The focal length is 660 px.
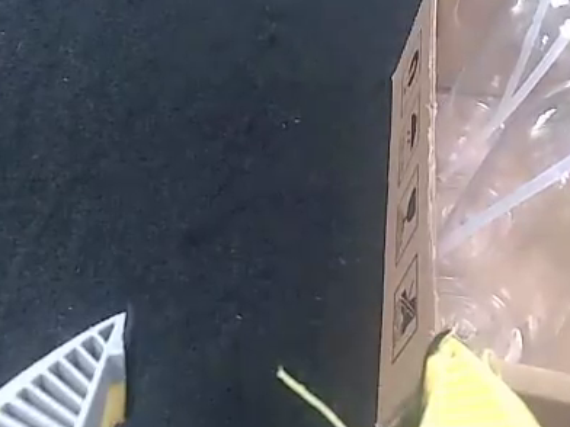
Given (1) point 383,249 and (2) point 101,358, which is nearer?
(2) point 101,358

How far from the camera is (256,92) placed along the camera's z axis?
10.37 inches

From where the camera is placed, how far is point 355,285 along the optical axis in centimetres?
22.2

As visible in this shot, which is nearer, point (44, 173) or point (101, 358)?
point (101, 358)

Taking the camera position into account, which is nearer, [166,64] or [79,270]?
[79,270]

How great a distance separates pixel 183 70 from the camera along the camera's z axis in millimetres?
263

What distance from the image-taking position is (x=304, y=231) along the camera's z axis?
0.231 m

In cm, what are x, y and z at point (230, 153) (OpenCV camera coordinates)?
(-2.0, -2.2, 24.4)

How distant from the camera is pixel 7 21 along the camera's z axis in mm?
260

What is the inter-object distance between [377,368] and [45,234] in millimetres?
113

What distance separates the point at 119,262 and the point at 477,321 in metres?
0.112

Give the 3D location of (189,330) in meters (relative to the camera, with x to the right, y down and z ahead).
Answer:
(-0.029, 0.036, 0.201)

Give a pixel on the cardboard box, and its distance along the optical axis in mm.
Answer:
(410, 189), 203 mm

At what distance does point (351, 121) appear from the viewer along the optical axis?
0.865 feet

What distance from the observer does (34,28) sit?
0.260 m

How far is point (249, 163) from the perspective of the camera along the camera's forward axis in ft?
0.796

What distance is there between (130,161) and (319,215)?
2.75 inches

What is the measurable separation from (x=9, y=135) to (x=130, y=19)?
0.078m
